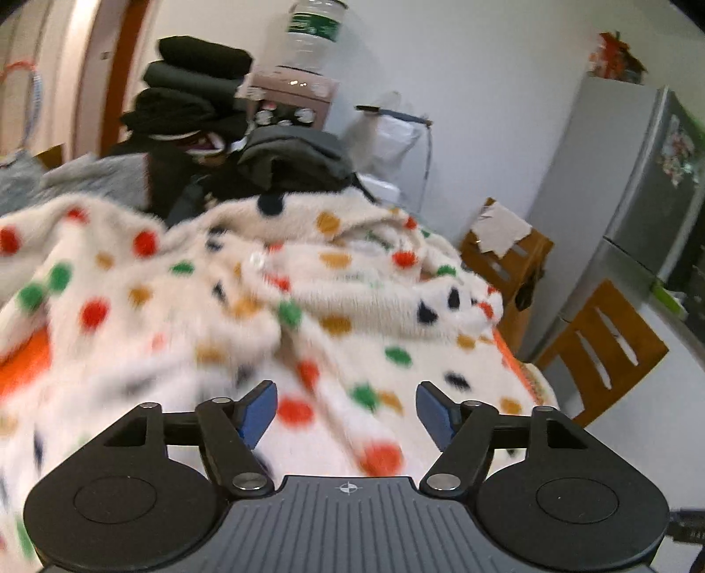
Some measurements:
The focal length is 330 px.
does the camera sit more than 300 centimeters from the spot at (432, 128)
No.

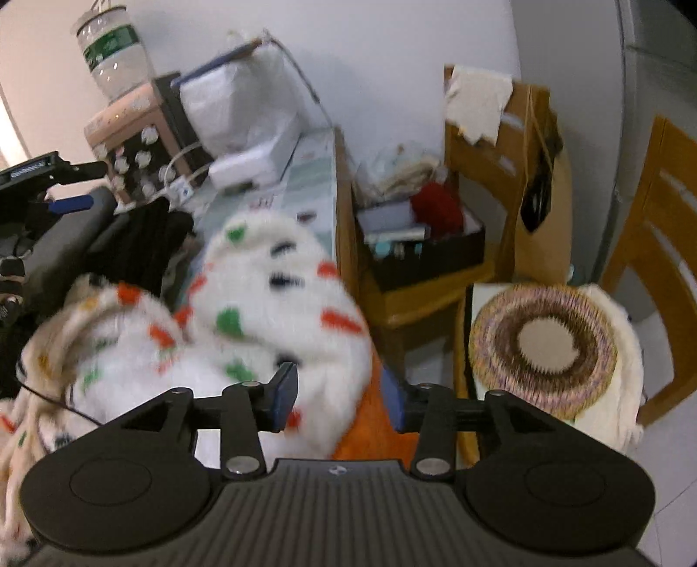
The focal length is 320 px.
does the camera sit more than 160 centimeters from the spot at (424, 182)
No.

